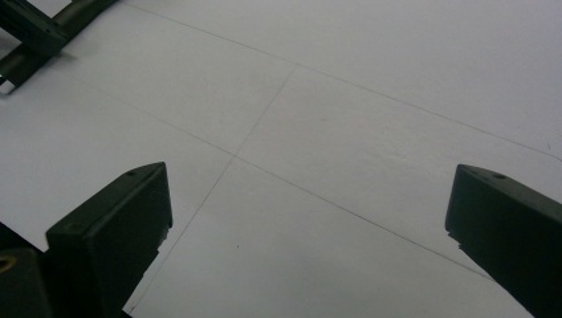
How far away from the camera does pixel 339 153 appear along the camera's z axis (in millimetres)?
193

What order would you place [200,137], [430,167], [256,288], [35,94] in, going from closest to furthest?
[256,288] < [430,167] < [200,137] < [35,94]

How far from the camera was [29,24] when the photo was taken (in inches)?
8.60

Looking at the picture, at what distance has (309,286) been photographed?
0.518 ft

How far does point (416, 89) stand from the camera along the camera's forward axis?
0.696 feet

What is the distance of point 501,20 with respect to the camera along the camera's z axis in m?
0.24

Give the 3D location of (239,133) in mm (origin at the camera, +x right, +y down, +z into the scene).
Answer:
(-29, -19, 205)

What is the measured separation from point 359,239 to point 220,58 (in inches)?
6.90

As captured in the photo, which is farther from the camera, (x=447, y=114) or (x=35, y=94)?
(x=35, y=94)

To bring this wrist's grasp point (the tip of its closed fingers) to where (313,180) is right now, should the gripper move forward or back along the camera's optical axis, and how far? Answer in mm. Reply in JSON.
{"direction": "forward", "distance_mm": 73}

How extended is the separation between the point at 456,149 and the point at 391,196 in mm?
58

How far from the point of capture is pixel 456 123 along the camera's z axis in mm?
198

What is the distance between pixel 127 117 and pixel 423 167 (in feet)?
0.70

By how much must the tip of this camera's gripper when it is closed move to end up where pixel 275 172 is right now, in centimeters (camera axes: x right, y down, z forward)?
(-1.2, 0.1, 7.7)

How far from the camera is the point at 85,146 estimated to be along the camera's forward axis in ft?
0.68

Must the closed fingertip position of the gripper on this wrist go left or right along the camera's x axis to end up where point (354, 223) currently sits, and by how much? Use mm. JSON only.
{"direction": "right", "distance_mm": 36}

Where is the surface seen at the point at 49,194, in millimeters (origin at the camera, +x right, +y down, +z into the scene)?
(-156, 23, 193)

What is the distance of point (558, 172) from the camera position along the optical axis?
17.8 centimetres

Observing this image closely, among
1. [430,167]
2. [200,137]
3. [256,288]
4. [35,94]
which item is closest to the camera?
[256,288]

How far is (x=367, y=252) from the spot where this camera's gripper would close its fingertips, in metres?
0.08

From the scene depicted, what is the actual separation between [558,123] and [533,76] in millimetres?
42

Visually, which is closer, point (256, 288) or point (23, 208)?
point (256, 288)

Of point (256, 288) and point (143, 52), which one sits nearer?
point (256, 288)

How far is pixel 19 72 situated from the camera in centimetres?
23.1

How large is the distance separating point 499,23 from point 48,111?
0.37 m

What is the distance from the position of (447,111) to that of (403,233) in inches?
3.80

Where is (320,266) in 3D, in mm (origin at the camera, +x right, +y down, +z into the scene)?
(23, 61, 162)
